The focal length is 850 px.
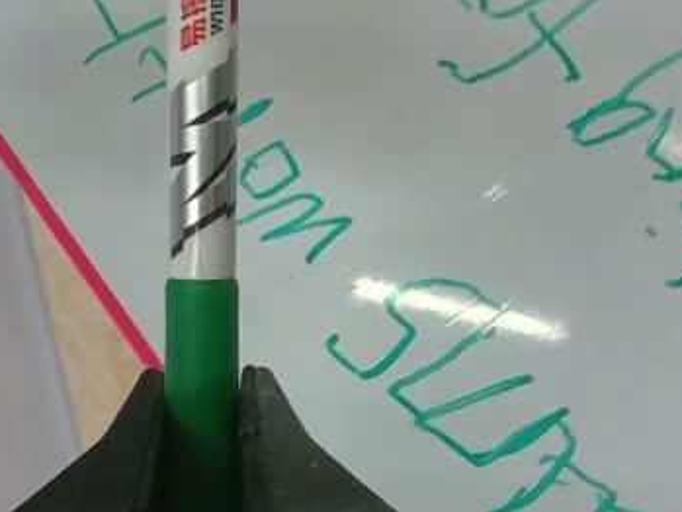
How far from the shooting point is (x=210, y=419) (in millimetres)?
121

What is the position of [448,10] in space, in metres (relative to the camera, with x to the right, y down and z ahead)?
(0.039, -0.092, 0.329)

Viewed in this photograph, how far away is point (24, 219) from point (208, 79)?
2.159 feet

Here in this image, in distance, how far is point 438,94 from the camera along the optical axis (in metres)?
0.318

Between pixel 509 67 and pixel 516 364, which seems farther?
pixel 509 67

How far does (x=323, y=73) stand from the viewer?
32.3cm

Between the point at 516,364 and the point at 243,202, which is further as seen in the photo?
the point at 243,202

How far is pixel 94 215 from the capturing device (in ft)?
1.008

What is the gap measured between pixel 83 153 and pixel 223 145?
212 mm

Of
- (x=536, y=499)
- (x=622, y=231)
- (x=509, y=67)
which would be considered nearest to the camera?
(x=536, y=499)

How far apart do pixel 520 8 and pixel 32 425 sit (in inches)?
21.84

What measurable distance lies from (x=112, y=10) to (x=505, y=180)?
0.168 meters

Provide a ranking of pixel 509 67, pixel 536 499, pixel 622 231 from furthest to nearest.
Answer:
pixel 509 67
pixel 622 231
pixel 536 499

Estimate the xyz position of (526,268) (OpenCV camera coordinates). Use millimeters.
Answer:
(60, 4, 296)

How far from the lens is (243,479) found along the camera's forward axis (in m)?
0.114

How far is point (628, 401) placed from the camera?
0.919ft

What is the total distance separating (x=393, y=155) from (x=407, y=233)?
0.099ft

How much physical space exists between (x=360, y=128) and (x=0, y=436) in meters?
0.506

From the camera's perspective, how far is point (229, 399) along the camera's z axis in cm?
12.3

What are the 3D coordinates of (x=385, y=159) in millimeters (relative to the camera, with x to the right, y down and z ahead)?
(15, -35, 311)

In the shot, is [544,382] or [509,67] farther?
[509,67]

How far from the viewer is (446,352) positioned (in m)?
0.287

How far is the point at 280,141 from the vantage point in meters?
0.315
